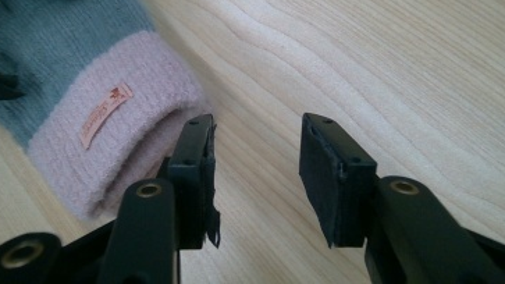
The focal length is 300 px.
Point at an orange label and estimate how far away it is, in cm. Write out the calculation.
Pixel: (120, 93)
Edges: (81, 140), (127, 85)
Size in the image = √((127 - 81)² + (140 - 85)²) = 72 px
Real size ≈ 3.1 cm
Depth = focal length · real size / size in the image = 300 · 3.1 / 72 = 12.9 cm
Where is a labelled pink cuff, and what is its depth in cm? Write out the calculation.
Pixel: (89, 176)
Edges: (53, 188), (181, 59)
Size in the image = √((181 - 53)² + (188 - 59)²) = 182 px
Real size ≈ 8.1 cm
Depth = focal length · real size / size in the image = 300 · 8.1 / 182 = 13.4 cm
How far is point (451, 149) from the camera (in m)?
0.145
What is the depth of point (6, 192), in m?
0.167
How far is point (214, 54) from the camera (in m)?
0.172
